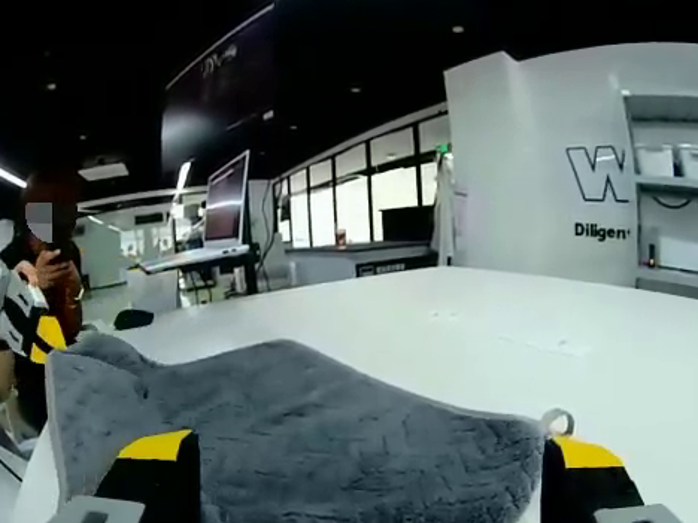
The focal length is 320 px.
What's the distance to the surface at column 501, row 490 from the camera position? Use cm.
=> ~11.7 cm
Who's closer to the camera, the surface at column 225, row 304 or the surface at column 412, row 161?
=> The surface at column 225, row 304
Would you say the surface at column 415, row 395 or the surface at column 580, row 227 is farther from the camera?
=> The surface at column 580, row 227
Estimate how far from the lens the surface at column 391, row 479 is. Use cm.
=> ~14.3 cm
